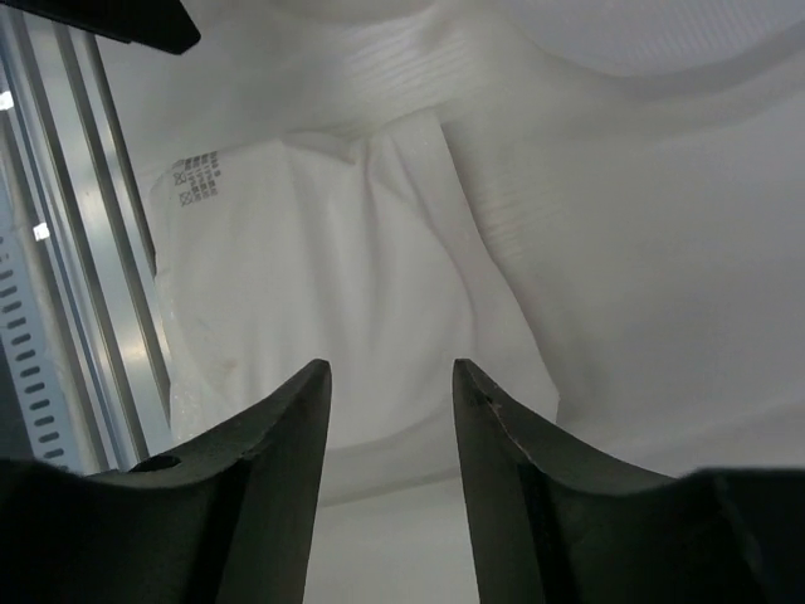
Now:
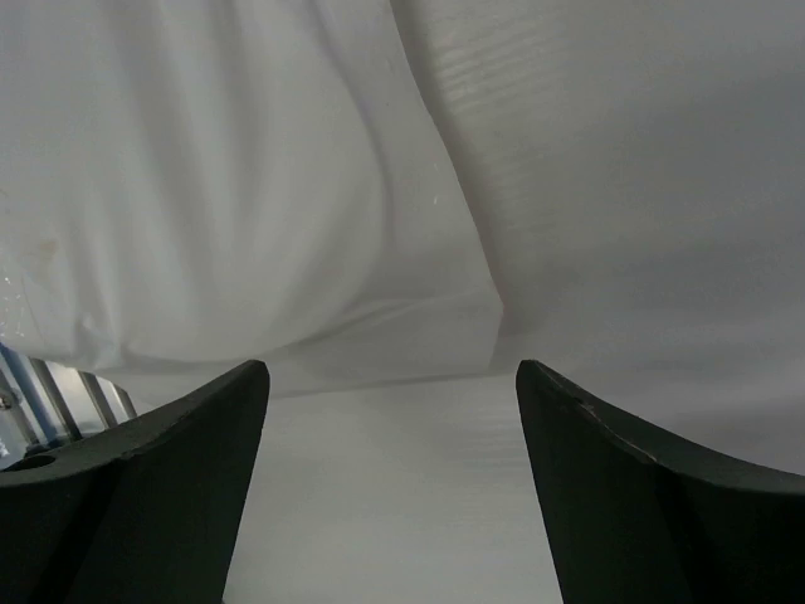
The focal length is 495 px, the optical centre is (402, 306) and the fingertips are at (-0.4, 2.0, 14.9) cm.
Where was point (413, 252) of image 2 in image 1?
[493, 358]
